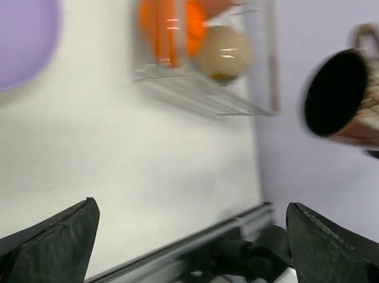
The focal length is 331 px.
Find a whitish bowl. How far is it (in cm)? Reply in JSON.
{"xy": [224, 53], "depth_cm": 56.0}
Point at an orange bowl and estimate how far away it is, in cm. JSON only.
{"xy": [164, 19], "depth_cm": 44.3}
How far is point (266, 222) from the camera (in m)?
0.822
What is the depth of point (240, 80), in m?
0.766
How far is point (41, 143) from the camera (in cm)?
35.3
